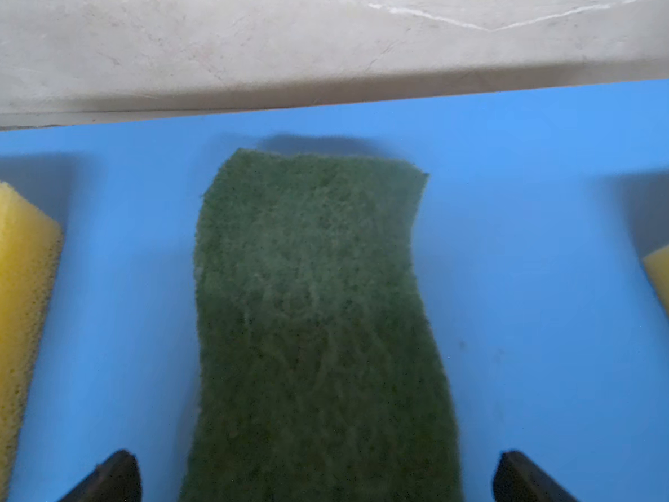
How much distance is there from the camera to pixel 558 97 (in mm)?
169

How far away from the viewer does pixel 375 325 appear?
10.4 centimetres

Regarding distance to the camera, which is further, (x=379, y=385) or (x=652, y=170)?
(x=652, y=170)

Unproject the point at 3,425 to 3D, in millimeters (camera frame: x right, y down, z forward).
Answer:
(-95, 47, 105)

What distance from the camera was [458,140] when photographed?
0.158m

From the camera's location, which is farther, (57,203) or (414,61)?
(414,61)

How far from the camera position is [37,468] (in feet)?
0.352

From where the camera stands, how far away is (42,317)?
0.400ft

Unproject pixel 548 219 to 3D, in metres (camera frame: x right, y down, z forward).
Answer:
(0.079, -0.011, 0.145)

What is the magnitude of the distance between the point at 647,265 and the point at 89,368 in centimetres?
19.0

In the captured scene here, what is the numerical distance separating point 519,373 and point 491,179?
0.068 metres

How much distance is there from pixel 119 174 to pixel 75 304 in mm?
50

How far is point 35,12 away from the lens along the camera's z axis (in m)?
0.274

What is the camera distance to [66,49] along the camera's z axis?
0.985 ft

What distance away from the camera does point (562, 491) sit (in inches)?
3.08

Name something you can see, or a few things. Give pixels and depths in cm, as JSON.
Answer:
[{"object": "dark-green wavy-edged sponge", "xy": [316, 293], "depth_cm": 10.7}]

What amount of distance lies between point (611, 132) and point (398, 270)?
0.394 ft

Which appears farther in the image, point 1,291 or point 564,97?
point 564,97
